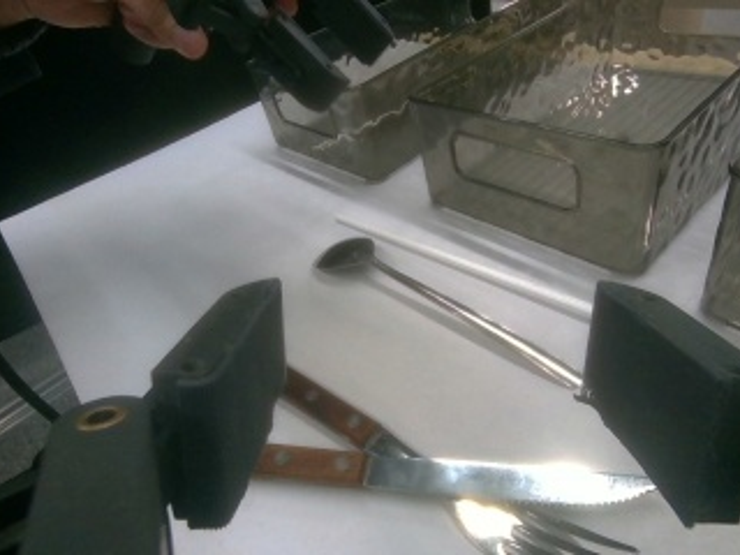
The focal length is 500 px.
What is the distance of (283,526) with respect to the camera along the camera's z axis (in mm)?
200

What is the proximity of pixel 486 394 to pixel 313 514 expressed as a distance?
0.293 feet

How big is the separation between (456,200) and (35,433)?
125.9cm

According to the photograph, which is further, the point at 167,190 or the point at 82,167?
the point at 82,167

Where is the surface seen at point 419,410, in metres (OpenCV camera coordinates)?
(0.023, 0.060, 0.226)

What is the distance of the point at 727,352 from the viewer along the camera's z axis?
6.9 centimetres

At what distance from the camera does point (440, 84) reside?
1.045 ft

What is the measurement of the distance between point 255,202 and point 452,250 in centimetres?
18.2

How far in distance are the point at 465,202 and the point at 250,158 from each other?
0.796 ft

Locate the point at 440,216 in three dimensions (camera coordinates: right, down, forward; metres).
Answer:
(0.048, -0.041, 0.339)

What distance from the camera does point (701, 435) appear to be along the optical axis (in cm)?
6.7

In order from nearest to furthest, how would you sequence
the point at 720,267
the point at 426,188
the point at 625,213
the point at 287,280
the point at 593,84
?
1. the point at 720,267
2. the point at 625,213
3. the point at 287,280
4. the point at 426,188
5. the point at 593,84

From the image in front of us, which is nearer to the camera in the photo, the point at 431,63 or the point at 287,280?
the point at 287,280

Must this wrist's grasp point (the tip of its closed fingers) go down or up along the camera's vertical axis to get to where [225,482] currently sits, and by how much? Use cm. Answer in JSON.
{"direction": "down", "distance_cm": 2.3}

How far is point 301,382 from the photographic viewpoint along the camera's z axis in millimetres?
242

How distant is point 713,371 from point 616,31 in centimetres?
46.2

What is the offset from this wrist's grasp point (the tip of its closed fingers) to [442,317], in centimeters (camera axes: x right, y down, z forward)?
(2.6, 1.5, 15.5)

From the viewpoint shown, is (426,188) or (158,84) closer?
(426,188)

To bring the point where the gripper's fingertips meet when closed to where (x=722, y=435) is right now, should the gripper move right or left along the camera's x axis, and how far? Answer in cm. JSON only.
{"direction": "right", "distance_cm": 3.3}

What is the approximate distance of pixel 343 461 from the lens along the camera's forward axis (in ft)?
0.663

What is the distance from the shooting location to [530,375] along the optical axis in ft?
0.744

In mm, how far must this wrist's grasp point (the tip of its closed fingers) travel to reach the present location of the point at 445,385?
131

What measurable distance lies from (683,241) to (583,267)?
0.056 m

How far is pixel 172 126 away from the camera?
1.238 metres

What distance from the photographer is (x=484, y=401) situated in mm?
222

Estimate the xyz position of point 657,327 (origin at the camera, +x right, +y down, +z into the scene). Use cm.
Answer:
(4.5, 0.8, 7.6)

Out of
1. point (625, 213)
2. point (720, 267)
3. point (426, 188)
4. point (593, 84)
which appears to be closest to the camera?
point (720, 267)
